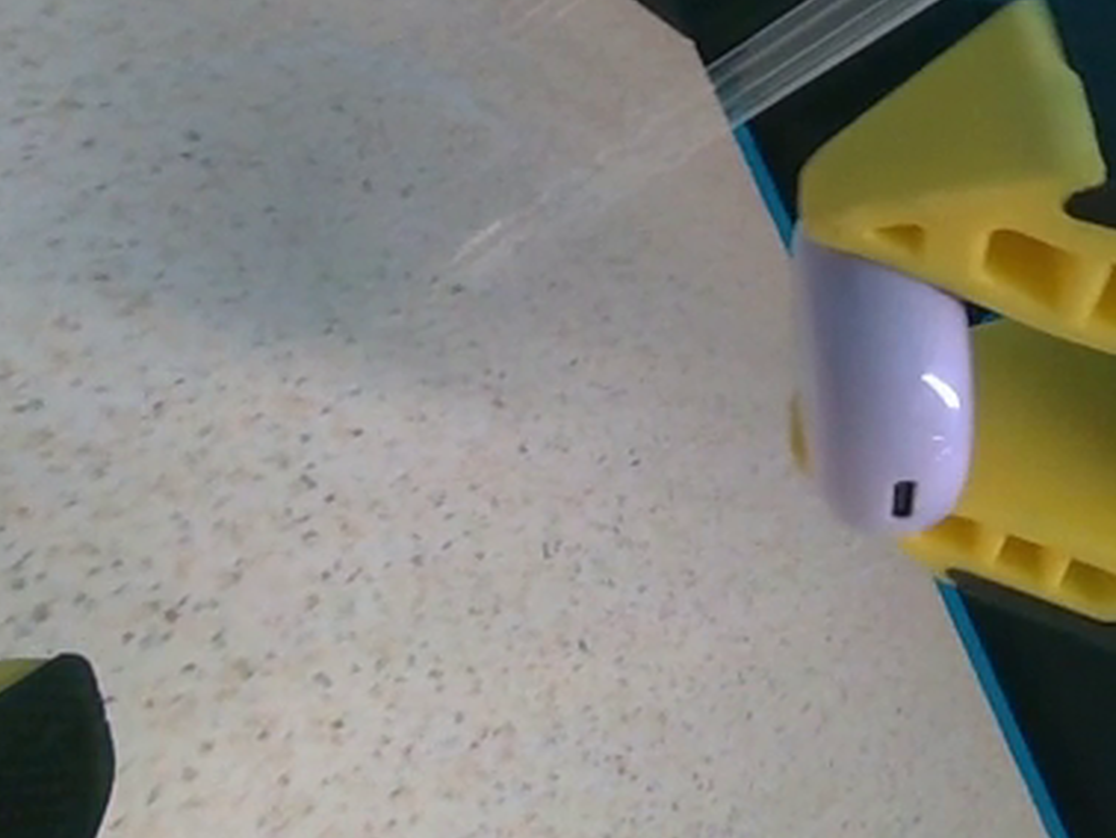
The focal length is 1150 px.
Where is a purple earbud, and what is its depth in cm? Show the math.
Location: (884, 337)
Endpoints: (882, 267), (889, 533)
Size in the image = √((889 − 882)² + (533 − 267)²) = 266 px
True size ≈ 3.5 cm
Distance = focal length × true size ÷ size in the image = 1150 × 3.5 ÷ 266 = 15.1 cm
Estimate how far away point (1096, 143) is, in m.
0.127
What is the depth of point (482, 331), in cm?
40.3
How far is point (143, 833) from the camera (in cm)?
21.4
